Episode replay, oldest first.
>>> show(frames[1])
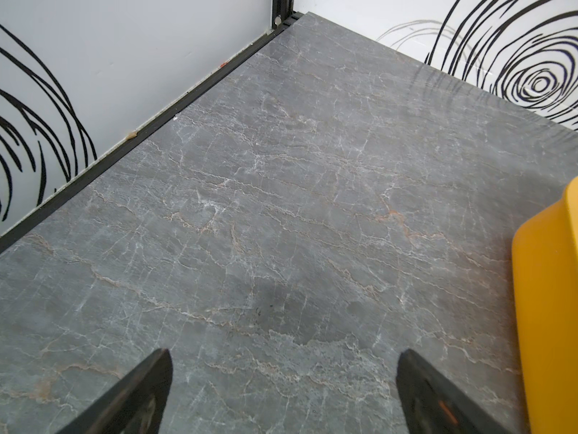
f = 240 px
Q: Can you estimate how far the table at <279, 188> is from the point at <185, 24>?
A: Roughly 9.9 inches in a straight line.
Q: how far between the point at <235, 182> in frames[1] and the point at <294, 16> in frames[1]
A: Somewhere around 15.5 inches.
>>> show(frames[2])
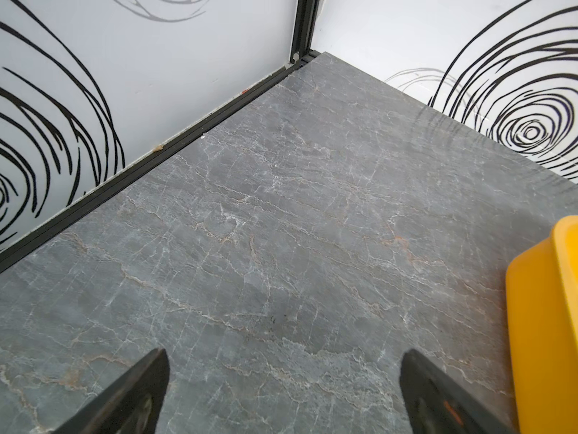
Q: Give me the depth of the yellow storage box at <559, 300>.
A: It's about 7.5 inches away.
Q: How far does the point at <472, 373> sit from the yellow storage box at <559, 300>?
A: Roughly 3.4 inches.
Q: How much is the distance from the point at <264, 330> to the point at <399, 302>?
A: Around 5.2 inches.
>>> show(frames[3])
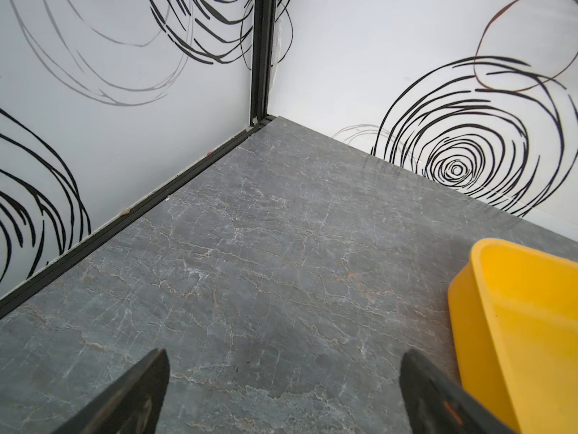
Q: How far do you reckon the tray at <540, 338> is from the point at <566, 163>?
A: Around 12.0 inches.
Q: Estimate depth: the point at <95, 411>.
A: 2.4 inches.
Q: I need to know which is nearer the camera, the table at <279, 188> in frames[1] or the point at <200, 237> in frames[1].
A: The nearer one is the point at <200, 237> in frames[1].
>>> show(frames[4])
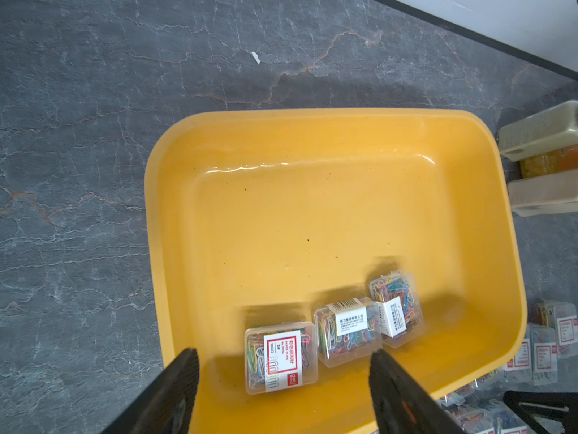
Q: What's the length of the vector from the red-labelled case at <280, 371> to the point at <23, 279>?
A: roughly 8.8 inches
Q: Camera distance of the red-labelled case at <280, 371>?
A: I'd estimate 8.6 inches.
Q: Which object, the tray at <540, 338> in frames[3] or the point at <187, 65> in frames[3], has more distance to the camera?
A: The point at <187, 65> in frames[3] is the more distant one.
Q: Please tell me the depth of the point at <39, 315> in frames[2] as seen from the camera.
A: Estimated at 7.1 inches.
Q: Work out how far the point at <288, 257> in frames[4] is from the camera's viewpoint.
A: 10.0 inches, roughly.
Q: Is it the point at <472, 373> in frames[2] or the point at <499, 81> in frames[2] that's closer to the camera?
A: The point at <472, 373> in frames[2], by the look of it.
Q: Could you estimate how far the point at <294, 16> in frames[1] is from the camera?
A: Approximately 18.2 inches.
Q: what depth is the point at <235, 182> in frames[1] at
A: Somewhere near 9.7 inches.
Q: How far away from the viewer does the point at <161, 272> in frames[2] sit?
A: It's roughly 8.3 inches from the lens.
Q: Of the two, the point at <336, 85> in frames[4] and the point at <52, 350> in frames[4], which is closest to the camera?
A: That's the point at <52, 350> in frames[4].
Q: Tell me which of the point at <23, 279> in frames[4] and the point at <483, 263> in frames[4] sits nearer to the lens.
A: The point at <23, 279> in frames[4].
